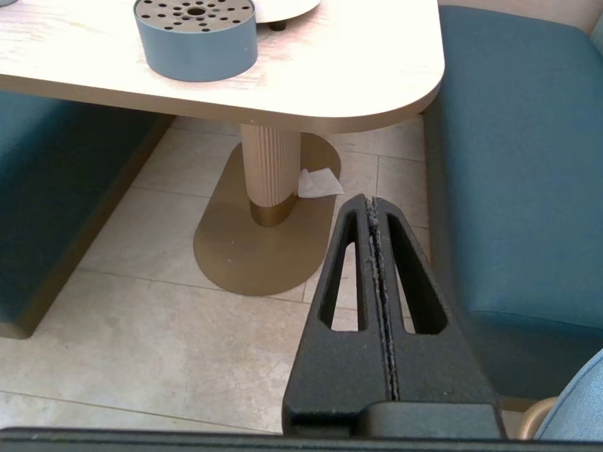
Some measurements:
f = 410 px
**Question:** The surface at (x=19, y=241) and the surface at (x=534, y=97): distance? Roughly is fine. Say it as you would aloud.
**Answer:** one thousand two hundred twenty-two millimetres

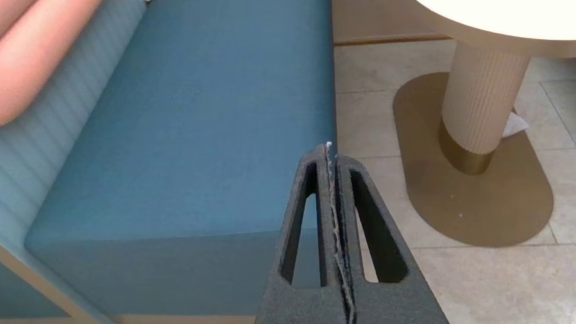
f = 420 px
**Question:** The surface at (x=211, y=18) and the surface at (x=494, y=196): distance? Roughly is fine. Say it as you would aloud.
**Answer:** nine hundred six millimetres

